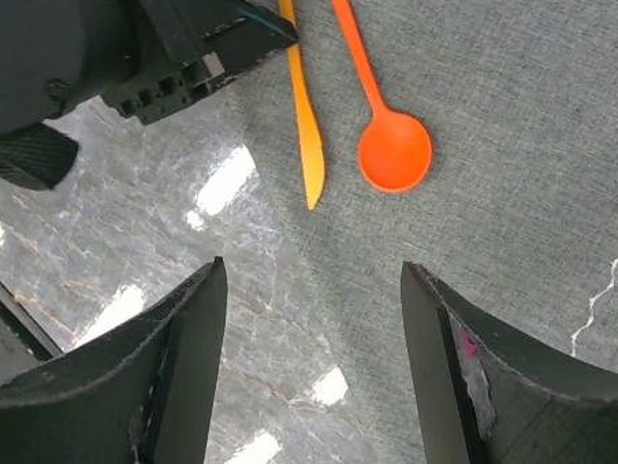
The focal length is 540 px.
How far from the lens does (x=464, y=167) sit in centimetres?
29.5

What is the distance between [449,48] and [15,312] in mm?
369

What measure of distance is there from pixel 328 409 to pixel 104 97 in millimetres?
232

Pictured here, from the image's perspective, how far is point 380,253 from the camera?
320 mm

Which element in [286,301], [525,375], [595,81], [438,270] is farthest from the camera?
[286,301]

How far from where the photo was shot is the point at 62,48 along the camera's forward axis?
0.179 metres

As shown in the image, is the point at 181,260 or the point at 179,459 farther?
the point at 181,260

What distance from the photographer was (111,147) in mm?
362

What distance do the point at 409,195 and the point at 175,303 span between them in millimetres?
213

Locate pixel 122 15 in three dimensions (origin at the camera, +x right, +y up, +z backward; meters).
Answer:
(-0.074, 0.086, -0.208)

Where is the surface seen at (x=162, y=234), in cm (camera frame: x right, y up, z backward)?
(-9.9, -0.2, -36.4)

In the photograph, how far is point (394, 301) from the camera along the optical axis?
32.4 cm

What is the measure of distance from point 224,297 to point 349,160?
179mm

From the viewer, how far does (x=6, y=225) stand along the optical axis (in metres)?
0.403

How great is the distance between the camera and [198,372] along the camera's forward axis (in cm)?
11.8

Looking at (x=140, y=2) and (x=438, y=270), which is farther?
(x=438, y=270)

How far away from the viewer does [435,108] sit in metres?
0.292

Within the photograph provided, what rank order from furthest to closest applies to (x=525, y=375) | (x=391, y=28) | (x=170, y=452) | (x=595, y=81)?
(x=391, y=28)
(x=595, y=81)
(x=170, y=452)
(x=525, y=375)

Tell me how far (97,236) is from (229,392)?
0.466 feet

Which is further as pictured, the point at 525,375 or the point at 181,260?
the point at 181,260

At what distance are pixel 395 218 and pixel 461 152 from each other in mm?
53

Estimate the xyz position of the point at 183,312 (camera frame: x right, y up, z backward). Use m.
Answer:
(-0.025, -0.016, -0.108)

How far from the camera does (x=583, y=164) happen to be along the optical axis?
10.86 inches
